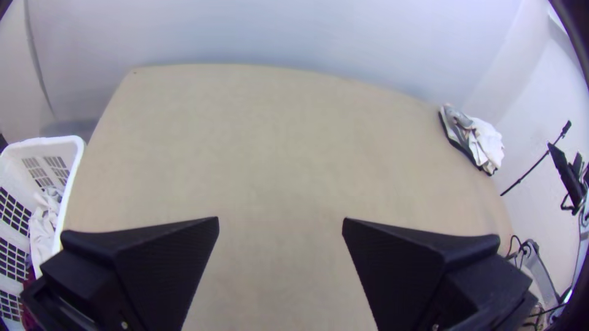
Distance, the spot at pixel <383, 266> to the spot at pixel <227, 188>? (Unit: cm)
roughly 23.7 cm
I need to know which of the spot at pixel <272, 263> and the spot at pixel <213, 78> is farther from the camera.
The more distant is the spot at pixel <213, 78>.
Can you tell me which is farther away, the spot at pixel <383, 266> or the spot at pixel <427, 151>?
The spot at pixel <427, 151> is more distant.
